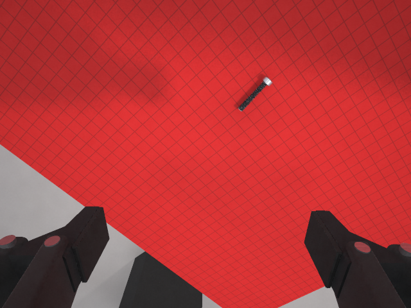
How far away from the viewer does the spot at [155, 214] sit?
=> 282 mm.
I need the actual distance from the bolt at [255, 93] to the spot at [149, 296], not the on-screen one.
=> 1400 mm.
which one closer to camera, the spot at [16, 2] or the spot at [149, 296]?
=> The spot at [16, 2].
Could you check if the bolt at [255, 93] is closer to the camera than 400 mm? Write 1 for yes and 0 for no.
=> 1
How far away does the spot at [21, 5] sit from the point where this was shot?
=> 188 mm.
